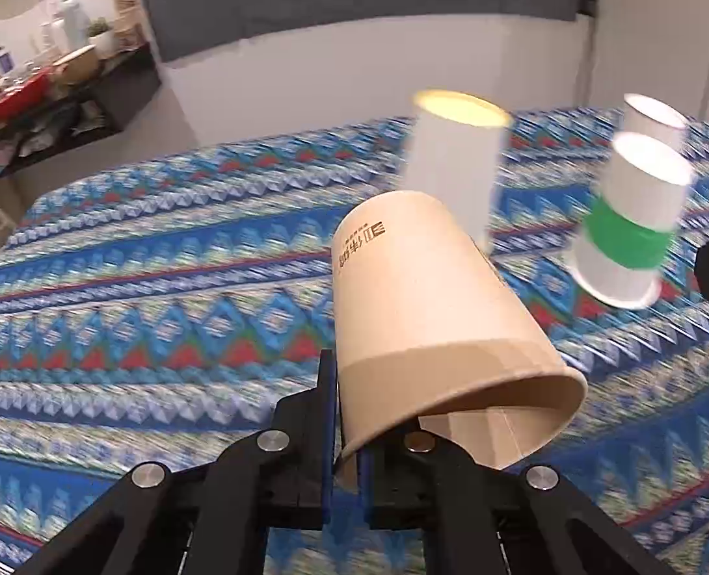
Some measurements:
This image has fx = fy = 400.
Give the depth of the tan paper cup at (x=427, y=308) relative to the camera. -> 9.6 cm
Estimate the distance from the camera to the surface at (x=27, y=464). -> 16.9 cm
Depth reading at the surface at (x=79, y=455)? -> 17.7 cm
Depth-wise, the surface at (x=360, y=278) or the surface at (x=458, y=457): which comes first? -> the surface at (x=458, y=457)
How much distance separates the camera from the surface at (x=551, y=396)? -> 10.3 cm
